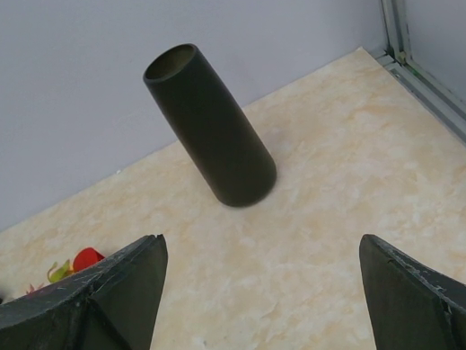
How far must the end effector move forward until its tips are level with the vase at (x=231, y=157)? roughly 26.4 cm
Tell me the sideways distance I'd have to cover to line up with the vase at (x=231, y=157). left by 4.3 cm
